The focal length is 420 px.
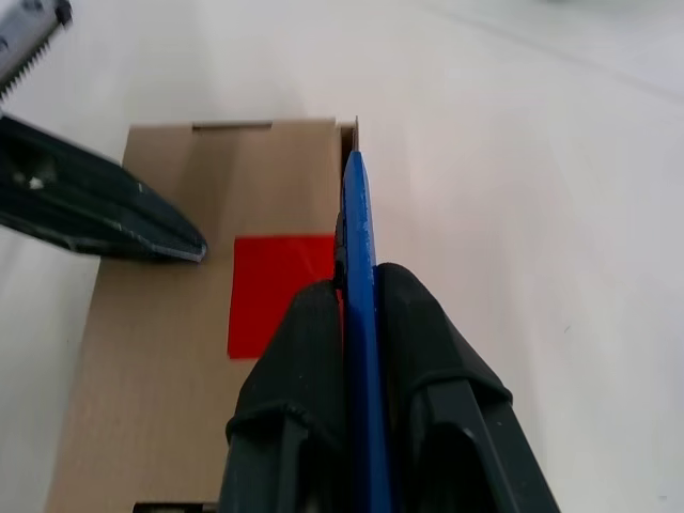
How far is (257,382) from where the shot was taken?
62 millimetres

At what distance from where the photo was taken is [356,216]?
0.097 metres

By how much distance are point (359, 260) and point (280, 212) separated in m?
0.073

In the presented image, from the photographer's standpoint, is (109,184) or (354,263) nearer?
(354,263)

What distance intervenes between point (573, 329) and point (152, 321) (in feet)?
0.642

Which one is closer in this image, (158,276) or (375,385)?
(375,385)

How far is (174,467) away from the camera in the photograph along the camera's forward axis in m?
0.114

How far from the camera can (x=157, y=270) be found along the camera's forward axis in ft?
0.460

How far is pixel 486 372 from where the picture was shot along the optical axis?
6.3cm

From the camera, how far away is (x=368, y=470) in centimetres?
5.9

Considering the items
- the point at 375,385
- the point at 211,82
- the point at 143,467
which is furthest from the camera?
the point at 211,82

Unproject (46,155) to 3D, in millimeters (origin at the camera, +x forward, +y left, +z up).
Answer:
(115, 80, 27)

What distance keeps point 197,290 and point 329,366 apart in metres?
0.086

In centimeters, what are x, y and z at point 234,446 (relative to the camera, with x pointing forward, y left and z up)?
(5.7, 1.4, -2.6)

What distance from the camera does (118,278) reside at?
13.9cm

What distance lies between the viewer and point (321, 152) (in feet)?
0.536

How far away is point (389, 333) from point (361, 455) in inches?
0.76
